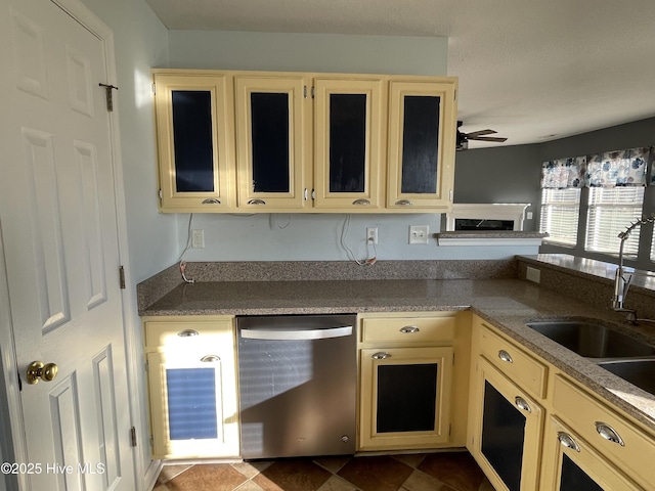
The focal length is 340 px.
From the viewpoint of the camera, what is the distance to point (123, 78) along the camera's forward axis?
4.90ft

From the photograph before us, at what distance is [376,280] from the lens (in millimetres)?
2219

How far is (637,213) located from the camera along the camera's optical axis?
4715 mm

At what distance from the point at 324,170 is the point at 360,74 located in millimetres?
563

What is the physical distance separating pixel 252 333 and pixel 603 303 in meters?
1.72

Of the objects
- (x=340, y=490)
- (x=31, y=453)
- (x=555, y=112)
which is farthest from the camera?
(x=555, y=112)

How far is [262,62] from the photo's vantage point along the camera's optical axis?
2010 mm

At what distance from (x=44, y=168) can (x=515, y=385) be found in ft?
6.04

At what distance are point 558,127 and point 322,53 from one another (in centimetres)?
438

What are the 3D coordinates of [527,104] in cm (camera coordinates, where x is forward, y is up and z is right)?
(355, 146, 208)

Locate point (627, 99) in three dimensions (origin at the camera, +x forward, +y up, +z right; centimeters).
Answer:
(344, 146, 301)

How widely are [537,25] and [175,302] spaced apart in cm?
243

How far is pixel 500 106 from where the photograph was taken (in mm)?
3633

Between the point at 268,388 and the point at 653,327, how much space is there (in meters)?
1.70

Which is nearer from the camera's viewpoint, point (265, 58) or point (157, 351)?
point (157, 351)

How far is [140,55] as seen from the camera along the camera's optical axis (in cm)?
166

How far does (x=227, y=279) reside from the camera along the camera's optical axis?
219 cm

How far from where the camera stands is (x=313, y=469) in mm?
1805

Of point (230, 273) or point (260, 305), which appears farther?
point (230, 273)

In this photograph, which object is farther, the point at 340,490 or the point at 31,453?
the point at 340,490

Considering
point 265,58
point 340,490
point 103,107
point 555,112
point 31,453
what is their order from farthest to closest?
point 555,112 > point 265,58 > point 340,490 > point 103,107 > point 31,453

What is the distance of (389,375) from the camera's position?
1.75m

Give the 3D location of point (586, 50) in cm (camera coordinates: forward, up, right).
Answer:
(220, 125, 166)
